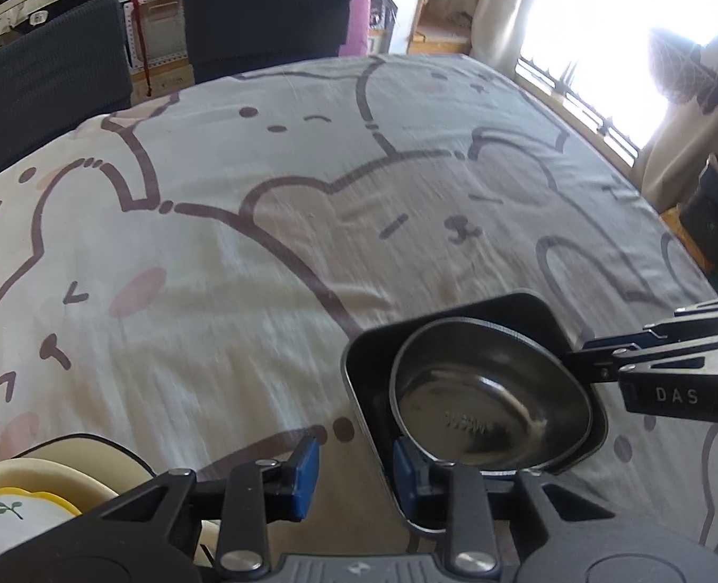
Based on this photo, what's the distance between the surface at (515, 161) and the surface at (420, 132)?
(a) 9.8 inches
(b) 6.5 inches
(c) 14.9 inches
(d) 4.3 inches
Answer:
d
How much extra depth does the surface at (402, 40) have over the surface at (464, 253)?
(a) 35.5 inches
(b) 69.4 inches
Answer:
b
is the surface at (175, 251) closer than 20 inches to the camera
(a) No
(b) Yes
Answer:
b
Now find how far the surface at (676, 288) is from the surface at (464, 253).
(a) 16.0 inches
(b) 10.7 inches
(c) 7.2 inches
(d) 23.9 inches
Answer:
b
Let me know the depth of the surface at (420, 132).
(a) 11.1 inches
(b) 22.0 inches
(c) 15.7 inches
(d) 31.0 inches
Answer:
c
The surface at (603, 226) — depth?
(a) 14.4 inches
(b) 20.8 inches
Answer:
a
